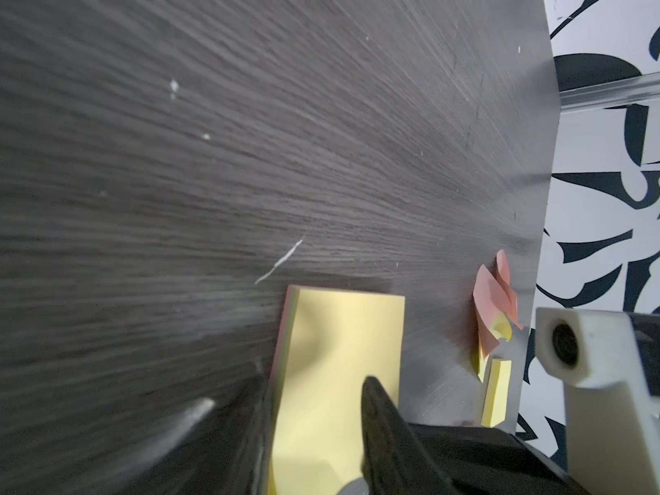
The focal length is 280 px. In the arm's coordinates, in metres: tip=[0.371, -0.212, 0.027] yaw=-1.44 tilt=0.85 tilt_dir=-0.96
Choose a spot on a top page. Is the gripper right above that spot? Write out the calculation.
Top page: at (334, 342)
Spot straight below the gripper: (306, 392)
Gap right in the image ≈ 0.015 m
Gap up in the image ≈ 0.012 m
Image right, in the arm's axes = (cos(yaw), sin(yaw)) = (cos(-1.44), sin(-1.44)) = (0.130, -0.991)
Image up, in the arm's axes = (-sin(yaw), cos(yaw)) = (0.991, 0.130)
Move = gap right × image right + gap up × image up = 0.015 × (0.130, -0.991) + 0.012 × (0.991, 0.130) = (0.014, -0.013) m
Goal = tip + move = (0.371, -0.212) + (0.014, -0.013) = (0.385, -0.225) m
Distance to move = √(0.014² + (-0.013)²) = 0.019 m
Lined up (within 0.02 m)? 0.019 < 0.02, so yes
